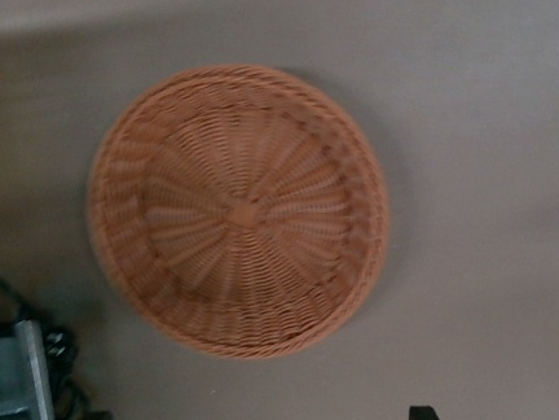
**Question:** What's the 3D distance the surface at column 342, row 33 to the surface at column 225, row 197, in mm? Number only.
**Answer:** 201

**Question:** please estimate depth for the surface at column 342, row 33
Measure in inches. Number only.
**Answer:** 19.6

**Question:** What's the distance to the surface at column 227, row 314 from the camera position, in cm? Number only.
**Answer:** 55.4

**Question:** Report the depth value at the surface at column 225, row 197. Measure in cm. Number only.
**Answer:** 53.2

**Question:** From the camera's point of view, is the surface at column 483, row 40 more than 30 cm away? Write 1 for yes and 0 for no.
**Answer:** 1

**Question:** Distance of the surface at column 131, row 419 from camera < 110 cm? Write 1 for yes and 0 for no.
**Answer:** 1

